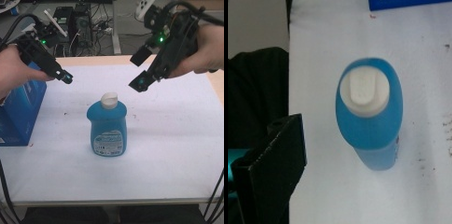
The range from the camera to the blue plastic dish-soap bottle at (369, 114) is 154 mm.
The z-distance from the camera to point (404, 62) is 359 mm.
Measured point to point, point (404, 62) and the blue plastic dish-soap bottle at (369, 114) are 235 mm apart.
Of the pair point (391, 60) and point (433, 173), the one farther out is point (391, 60).
